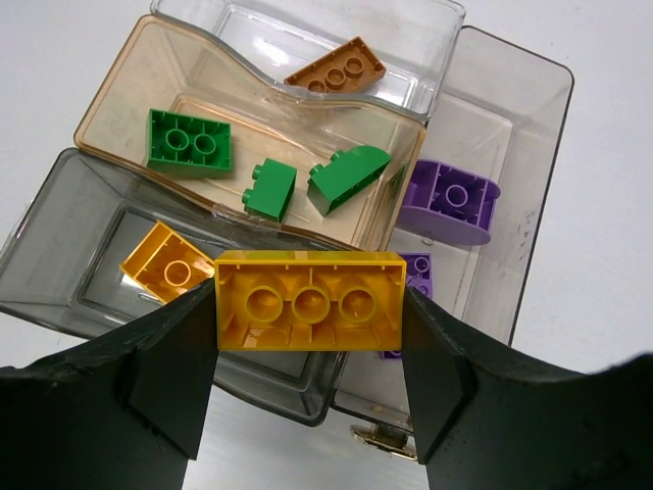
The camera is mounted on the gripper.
Q: Swinging the camera right or left would put the yellow lego at (166, 265) farther from the centre of view. Which is it?
A: right
Q: Suppose the yellow lego at (166, 265) and the yellow rectangular plastic brick at (282, 300) were shifted, keeping their distances from the camera, so it looked straight through both. Which would be at the back, the yellow lego at (166, 265) or the yellow rectangular plastic brick at (282, 300)?
A: the yellow lego
Q: Which way does the yellow rectangular plastic brick at (282, 300) slide in the picture if it's pulled toward the yellow lego at (166, 265), left or right?
A: left
Q: If you set aside whichever of the yellow rectangular plastic brick at (282, 300) and the yellow lego at (166, 265) is farther from the camera, is the yellow rectangular plastic brick at (282, 300) what remains?
A: yes
